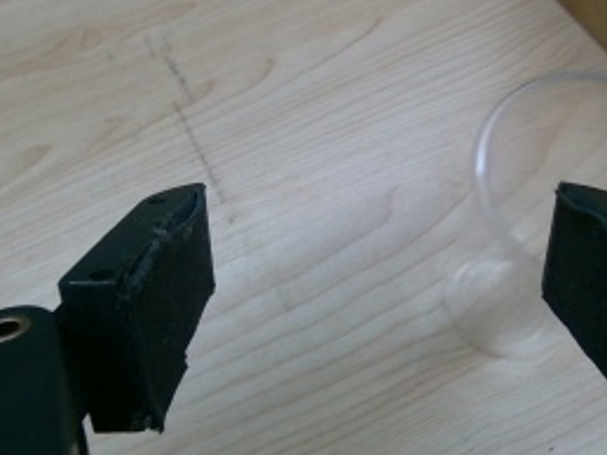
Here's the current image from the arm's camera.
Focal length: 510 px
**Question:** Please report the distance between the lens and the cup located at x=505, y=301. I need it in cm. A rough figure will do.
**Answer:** 20

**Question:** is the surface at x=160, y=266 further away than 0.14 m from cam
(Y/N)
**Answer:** N.

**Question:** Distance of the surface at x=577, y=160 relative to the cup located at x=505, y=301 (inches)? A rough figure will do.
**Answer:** 3

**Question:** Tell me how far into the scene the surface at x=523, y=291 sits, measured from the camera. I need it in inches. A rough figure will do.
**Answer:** 8

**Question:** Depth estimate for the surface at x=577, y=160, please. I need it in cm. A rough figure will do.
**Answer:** 23

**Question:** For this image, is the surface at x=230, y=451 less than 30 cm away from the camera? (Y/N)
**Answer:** Y.

